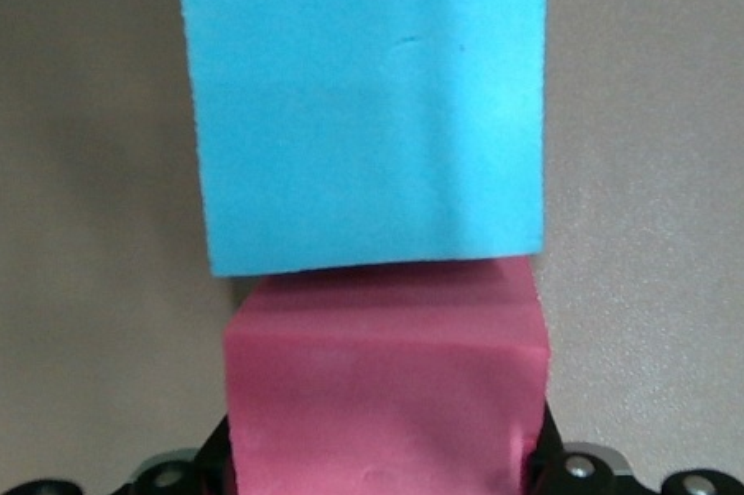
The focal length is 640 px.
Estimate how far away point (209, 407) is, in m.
0.19
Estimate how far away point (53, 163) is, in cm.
17.8
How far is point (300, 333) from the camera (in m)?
0.11
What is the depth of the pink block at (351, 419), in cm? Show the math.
Real size: about 5.7 cm
Endpoints: (230, 427), (541, 409)
Size in the image = sqrt((541 - 230)^2 + (427 - 409)^2) = 312 px
Distance = focal length * real size / size in the image = 640 * 5.7 / 312 = 11.7 cm
